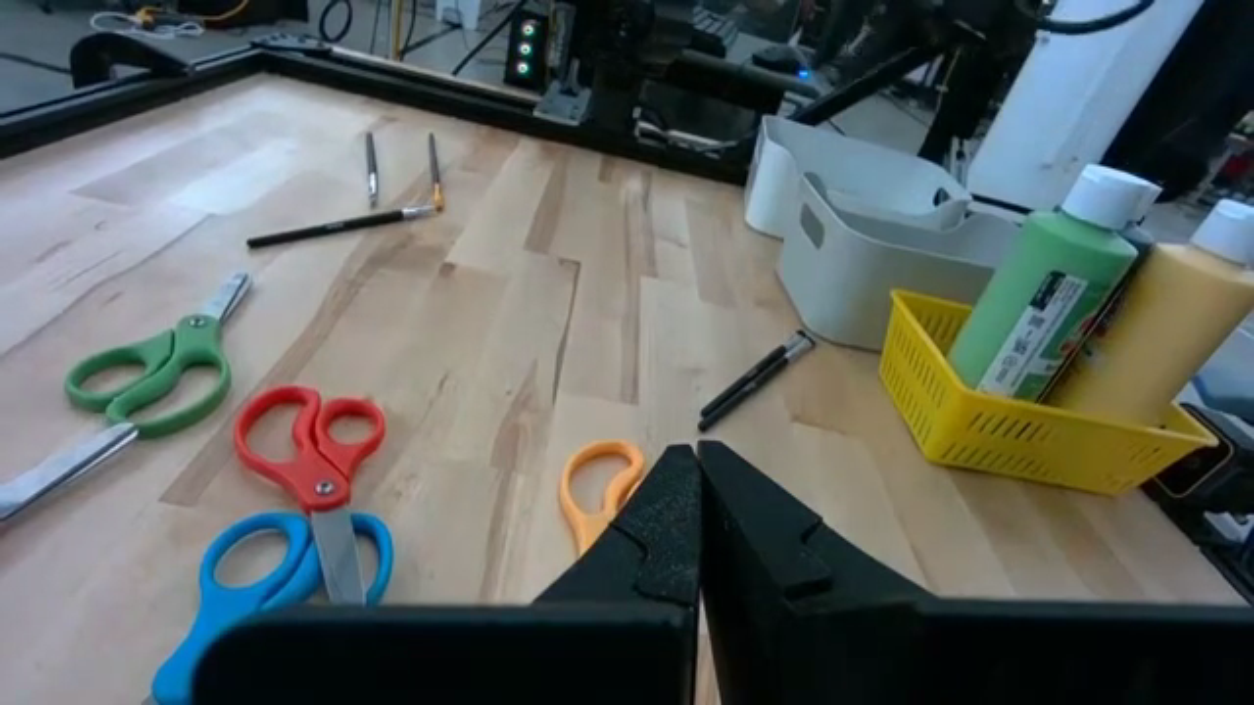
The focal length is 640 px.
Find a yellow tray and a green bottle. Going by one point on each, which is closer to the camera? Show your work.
Yellow tray: at (976, 431), depth ~ 33.0 cm
Green bottle: at (1061, 273), depth ~ 29.1 cm
Comparison: 29.1 < 33.0
Closer: green bottle
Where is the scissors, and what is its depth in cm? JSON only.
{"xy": [577, 519], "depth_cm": 25.4}
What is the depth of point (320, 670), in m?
0.04
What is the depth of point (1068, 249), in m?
0.29
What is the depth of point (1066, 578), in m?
0.30
